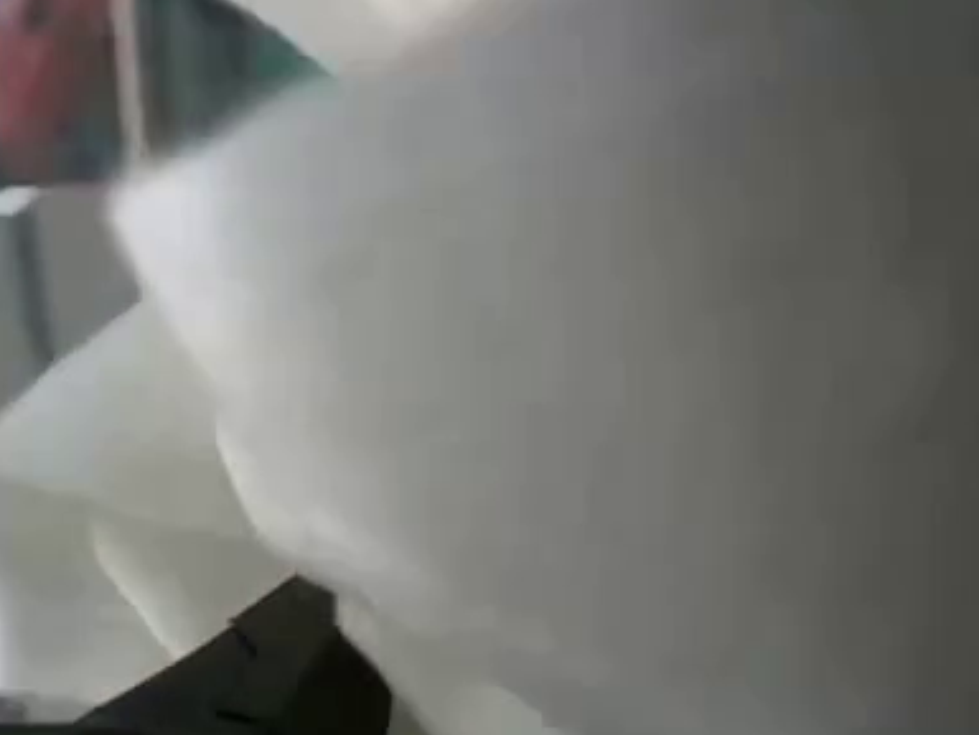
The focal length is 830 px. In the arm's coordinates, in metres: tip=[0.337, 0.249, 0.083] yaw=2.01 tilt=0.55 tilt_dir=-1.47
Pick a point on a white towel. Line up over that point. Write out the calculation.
White towel: at (667, 390)
Spot straight below the gripper: (543, 563)
Error right in the picture ≈ 0.016 m
Error up in the picture ≈ 0.025 m
Picture right, in the arm's axes = (cos(yaw), sin(yaw)) = (cos(2.01), sin(2.01)) = (-0.425, 0.905)
Picture up, in the arm's axes = (-sin(yaw), cos(yaw)) = (-0.905, -0.425)
Move = error right × picture right + error up × picture up = 0.016 × (-0.425, 0.905) + 0.025 × (-0.905, -0.425) = (-0.029, 0.004) m
Target = tip + move = (0.337, 0.249) + (-0.029, 0.004) = (0.308, 0.253) m
Distance to move = √((-0.029)² + 0.004²) = 0.029 m
Lined up before moving (within 0.02 m)? 0.029 ≥ 0.02, so no
